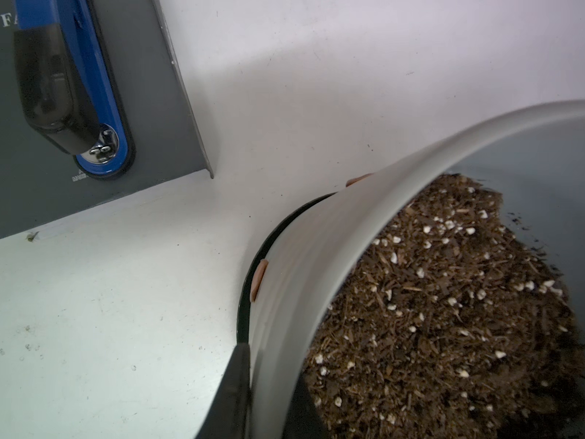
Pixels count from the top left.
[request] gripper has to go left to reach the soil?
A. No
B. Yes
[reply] A
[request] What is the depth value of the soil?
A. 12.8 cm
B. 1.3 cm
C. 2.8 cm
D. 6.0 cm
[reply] A
